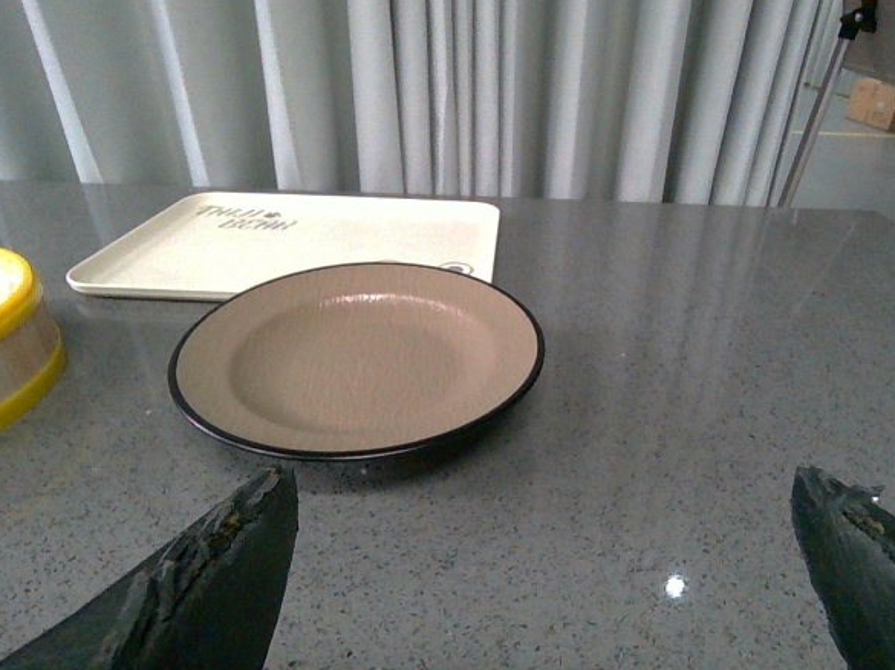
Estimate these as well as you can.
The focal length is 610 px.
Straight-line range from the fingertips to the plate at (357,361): 12.3 inches.
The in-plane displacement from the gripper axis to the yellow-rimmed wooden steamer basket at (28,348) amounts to 11.7 inches to the left and 4.8 inches down.
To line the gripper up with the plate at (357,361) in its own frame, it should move 3.6 inches to the left and 5.4 inches down.
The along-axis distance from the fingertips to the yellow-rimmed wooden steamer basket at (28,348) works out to 10.0 inches.
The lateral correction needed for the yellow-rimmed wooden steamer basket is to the left.
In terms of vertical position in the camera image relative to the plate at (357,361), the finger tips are further down.
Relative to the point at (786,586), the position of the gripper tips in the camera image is higher.
